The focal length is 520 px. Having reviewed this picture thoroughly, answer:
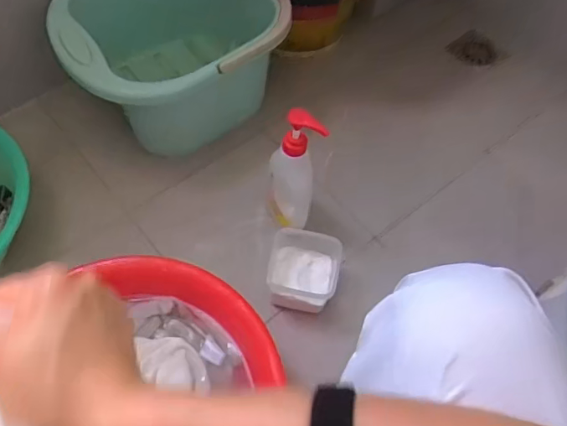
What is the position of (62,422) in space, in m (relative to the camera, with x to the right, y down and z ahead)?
(-0.112, 0.106, 0.256)

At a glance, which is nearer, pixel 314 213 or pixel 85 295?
pixel 85 295

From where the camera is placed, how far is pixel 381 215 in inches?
37.48

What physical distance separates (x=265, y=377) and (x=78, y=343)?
40.9 centimetres

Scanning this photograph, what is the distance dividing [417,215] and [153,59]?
1.929ft

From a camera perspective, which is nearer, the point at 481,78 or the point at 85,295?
the point at 85,295

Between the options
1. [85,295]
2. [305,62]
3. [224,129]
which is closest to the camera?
[85,295]

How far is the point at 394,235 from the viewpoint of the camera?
92.7 centimetres

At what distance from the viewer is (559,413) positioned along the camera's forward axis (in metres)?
0.289

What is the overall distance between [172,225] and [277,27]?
1.195 ft

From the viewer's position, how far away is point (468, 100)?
1096 millimetres

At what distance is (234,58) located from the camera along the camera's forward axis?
0.780 metres

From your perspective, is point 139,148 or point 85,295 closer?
point 85,295

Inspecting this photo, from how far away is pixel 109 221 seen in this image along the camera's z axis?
85.9 cm

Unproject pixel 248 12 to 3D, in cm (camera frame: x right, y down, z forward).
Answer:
(-6.9, -38.6, 100.0)

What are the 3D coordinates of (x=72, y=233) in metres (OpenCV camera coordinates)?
(-0.351, 0.034, 0.845)

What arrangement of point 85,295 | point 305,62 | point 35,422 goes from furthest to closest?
1. point 305,62
2. point 85,295
3. point 35,422

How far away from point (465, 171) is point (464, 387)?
72.6cm

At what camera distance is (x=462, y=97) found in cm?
109.8

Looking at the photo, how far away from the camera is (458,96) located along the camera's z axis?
1.100m

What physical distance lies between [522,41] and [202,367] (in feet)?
3.044

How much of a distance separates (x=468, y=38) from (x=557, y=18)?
0.546 feet

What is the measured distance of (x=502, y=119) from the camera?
105.5cm
